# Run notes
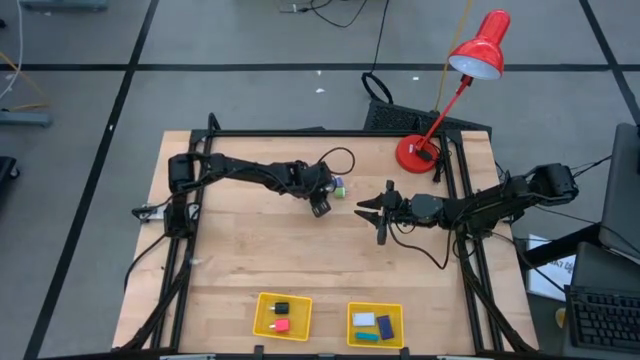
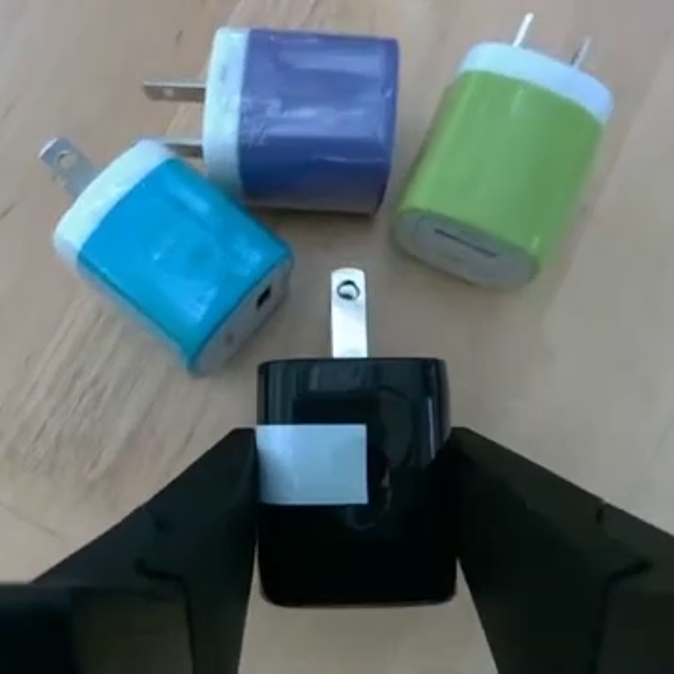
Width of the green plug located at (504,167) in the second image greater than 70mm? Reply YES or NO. NO
